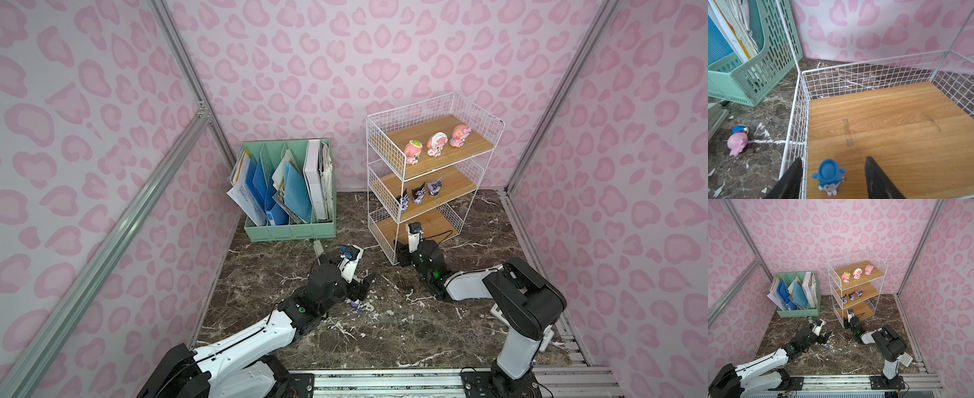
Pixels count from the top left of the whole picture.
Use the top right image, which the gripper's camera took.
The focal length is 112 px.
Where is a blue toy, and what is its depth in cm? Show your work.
Pixel: (829, 176)
Edge pixels: (818, 168), (839, 184)
Span in pixels = sqrt((839 - 818)**2 + (184 - 168)**2) = 26 px
True span ~ 2.8 cm
Depth = focal length * true span / span in pixels = 112 * 2.8 / 26 = 12.1 cm
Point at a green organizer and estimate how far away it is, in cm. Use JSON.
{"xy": [747, 86], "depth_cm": 25.1}
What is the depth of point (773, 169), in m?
0.18
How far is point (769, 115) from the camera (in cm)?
25.5
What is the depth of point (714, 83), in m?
0.25
